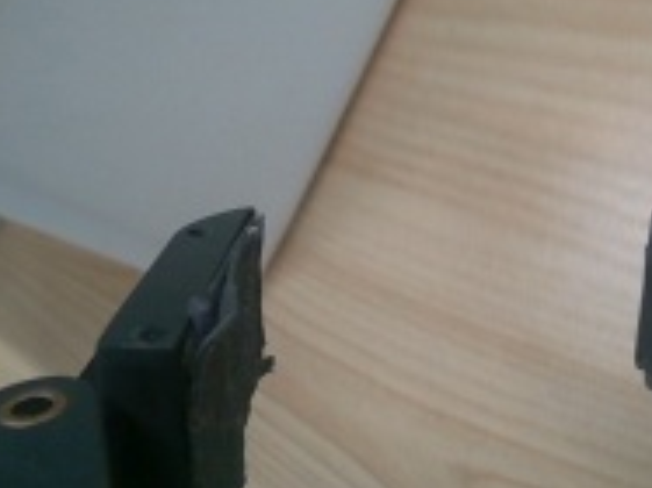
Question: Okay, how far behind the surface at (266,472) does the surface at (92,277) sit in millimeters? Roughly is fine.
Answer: 77

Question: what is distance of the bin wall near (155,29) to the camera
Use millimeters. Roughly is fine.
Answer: 169

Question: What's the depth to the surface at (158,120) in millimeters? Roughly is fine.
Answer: 178

